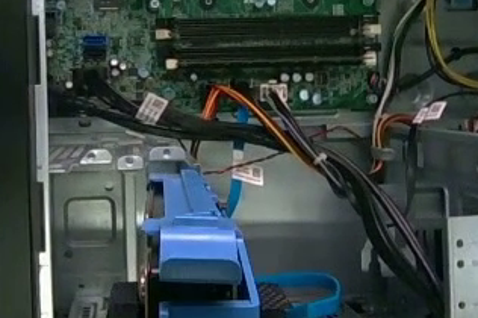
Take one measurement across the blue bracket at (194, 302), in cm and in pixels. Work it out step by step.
Physical size ≈ 2.0 cm
Edges: (159, 305), (257, 297)
Size in the image = √((257 − 159)² + (305 − 297)²) = 98 px
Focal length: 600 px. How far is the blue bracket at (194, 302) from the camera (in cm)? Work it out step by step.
Depth = focal length × physical size ÷ size in the image = 600 × 2.0 ÷ 98 = 12.2 cm
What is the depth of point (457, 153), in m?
0.34
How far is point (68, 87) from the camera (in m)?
0.42
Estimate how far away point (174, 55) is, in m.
0.42
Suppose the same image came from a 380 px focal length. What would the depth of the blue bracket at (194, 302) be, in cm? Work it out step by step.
Depth = focal length × physical size ÷ size in the image = 380 × 2.0 ÷ 98 = 7.8 cm
